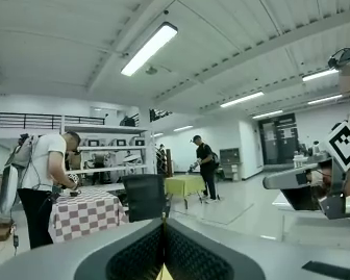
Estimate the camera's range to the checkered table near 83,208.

Measured from the camera, the checkered table near 83,208 is 1.27 m away.

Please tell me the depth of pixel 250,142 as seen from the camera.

From the viewpoint of this photo, pixel 250,142 is 5.58 m away.

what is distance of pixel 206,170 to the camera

In camera coordinates, pixel 206,170 has a depth of 3.98 m.

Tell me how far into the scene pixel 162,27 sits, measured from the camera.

Pixel 162,27 has a depth from the camera of 1.57 m.

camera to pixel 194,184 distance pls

Measured from the camera, pixel 194,184 is 3.52 m away.

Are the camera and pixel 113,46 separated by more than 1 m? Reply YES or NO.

YES.

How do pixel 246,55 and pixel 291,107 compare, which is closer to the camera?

Of pixel 246,55 and pixel 291,107, the camera is closer to pixel 246,55.

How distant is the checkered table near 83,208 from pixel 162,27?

The straight-line distance between pixel 162,27 and the checkered table near 83,208 is 2.08 m.

